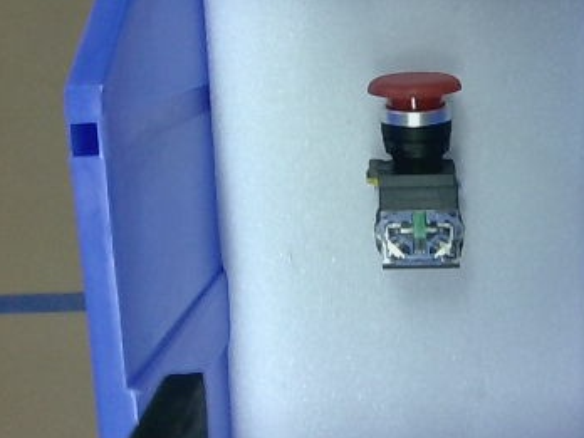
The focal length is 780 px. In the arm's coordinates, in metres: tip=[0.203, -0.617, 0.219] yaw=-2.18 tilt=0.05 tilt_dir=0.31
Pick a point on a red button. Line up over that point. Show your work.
Red button: at (415, 173)
Going straight down, the gripper lands at: (438, 218)
Offset right in the image ≈ -0.009 m
Offset up in the image ≈ 0.018 m
Image right, in the arm's axes = (cos(yaw), sin(yaw)) = (cos(-2.18), sin(-2.18)) = (-0.572, -0.820)
Image up, in the arm's axes = (-sin(yaw), cos(yaw)) = (0.820, -0.572)
Move = offset right · image right + offset up · image up = -0.009 · (-0.572, -0.820) + 0.018 · (0.820, -0.572) = (0.020, -0.003) m
Goal = tip + move = (0.203, -0.617) + (0.020, -0.003) = (0.223, -0.620) m
Distance to move = √(0.020² + (-0.003)²) = 0.02022 m
Already lined up (within 0.02 m)? 0.02022 ≥ 0.02, so no
